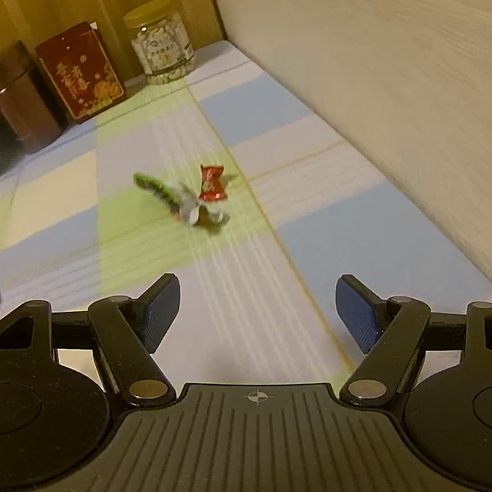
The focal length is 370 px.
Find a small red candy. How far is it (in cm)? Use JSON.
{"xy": [212, 190], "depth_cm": 37.9}
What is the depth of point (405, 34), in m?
0.223
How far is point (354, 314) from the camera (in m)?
0.113
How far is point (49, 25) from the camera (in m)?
0.573
